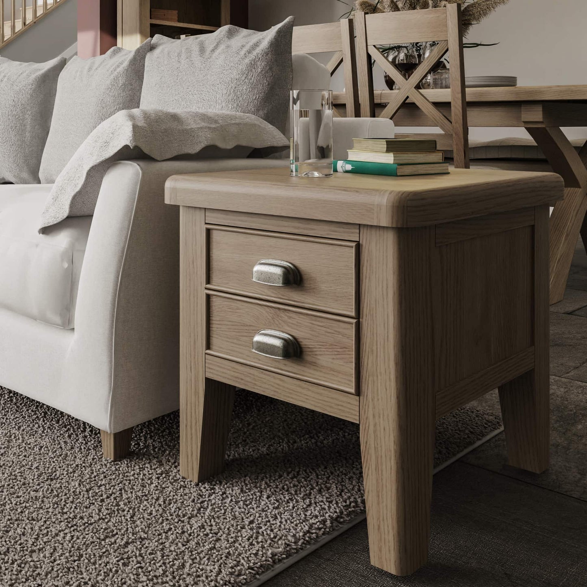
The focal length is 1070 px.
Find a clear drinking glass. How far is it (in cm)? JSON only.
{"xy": [311, 133], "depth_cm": 192.8}
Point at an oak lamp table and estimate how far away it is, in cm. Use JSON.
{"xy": [368, 318], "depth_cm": 168.4}
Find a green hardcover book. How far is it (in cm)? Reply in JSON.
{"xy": [388, 168], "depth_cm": 189.3}
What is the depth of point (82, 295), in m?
2.017
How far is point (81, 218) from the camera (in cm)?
213.4
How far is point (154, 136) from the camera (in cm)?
199.4
